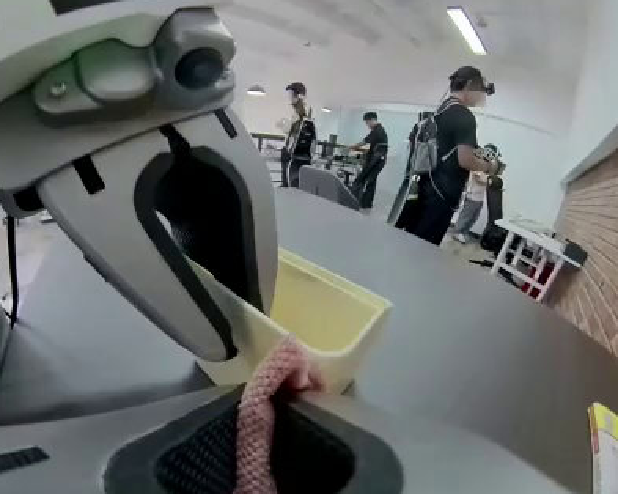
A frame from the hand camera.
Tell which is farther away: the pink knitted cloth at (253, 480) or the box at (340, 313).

box

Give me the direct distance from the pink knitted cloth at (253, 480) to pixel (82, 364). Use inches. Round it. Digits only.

8

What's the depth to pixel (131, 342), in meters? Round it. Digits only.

0.17

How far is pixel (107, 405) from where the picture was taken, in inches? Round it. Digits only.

5

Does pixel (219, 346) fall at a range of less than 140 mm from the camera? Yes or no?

Yes.

